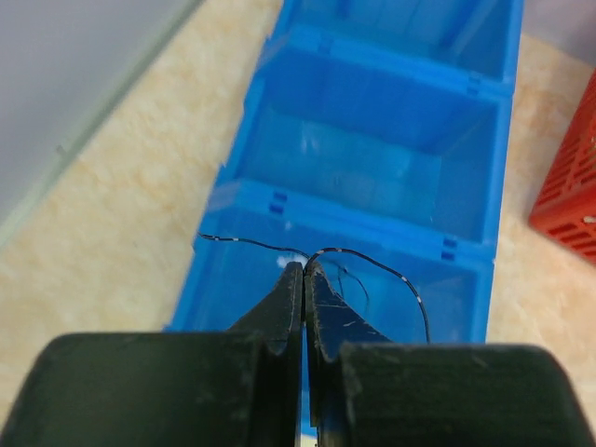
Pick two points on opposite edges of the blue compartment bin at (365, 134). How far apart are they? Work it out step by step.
True size ≈ 24.3 cm
Edges: (245, 102), (503, 172)
Size in pixels = √((503 - 245)² + (172 - 102)²) = 267 px
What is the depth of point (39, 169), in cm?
39.1
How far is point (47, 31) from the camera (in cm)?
33.8
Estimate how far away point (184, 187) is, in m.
0.390
